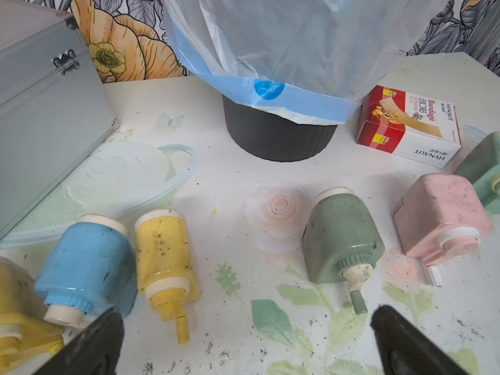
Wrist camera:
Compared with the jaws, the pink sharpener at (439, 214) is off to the right.
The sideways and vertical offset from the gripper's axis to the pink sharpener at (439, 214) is 18.7 cm to the right and 5.9 cm down.
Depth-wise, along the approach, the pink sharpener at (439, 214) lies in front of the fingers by 15.1 cm.
